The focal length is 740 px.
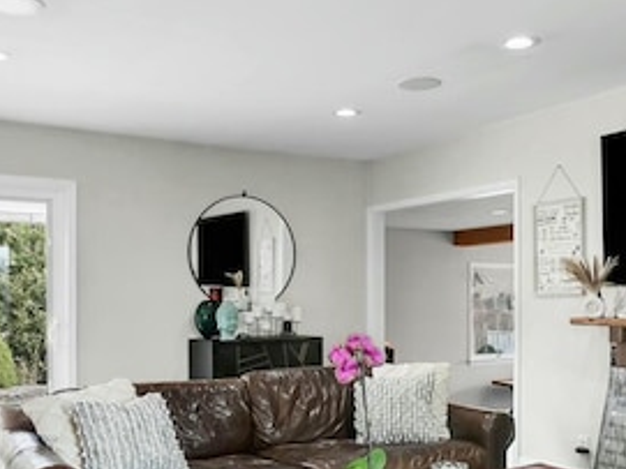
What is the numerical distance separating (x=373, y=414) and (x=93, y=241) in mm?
2533

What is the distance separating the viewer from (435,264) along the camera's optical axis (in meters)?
8.25

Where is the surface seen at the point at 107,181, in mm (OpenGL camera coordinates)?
(-1442, 349, -5488)

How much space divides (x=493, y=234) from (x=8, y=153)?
505 centimetres

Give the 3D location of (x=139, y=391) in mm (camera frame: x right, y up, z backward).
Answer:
(-876, -807, -3775)

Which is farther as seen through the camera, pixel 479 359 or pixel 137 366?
pixel 479 359

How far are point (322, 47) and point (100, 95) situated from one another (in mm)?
1550

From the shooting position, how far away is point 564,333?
4.45m

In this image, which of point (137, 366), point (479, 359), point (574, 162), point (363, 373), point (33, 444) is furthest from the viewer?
point (479, 359)

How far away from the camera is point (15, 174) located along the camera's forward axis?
5.20 m

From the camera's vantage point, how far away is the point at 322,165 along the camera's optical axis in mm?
6368

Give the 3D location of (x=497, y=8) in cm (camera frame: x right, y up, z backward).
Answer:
(76, 91, -313)

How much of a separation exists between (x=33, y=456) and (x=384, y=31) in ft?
7.73

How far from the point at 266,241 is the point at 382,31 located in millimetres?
2892

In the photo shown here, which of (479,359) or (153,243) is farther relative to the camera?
(479,359)

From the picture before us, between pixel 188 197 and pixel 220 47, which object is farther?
pixel 188 197

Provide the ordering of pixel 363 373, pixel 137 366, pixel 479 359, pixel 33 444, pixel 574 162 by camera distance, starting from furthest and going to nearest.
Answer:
pixel 479 359
pixel 137 366
pixel 574 162
pixel 33 444
pixel 363 373

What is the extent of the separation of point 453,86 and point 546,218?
106 centimetres

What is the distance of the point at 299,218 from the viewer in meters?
6.22

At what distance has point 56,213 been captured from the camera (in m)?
5.37

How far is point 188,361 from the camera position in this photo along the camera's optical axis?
18.6 feet

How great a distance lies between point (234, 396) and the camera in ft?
13.0

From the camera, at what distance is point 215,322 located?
18.5 ft
